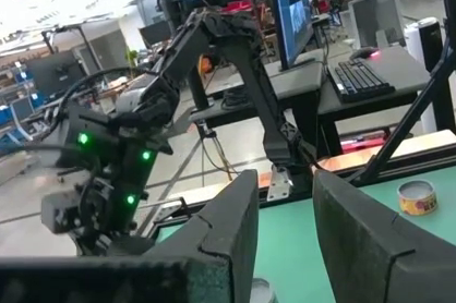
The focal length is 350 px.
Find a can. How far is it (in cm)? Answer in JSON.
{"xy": [417, 191], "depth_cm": 63.8}
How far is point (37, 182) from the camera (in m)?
4.791
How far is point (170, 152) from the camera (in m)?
0.489
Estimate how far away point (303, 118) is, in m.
1.155
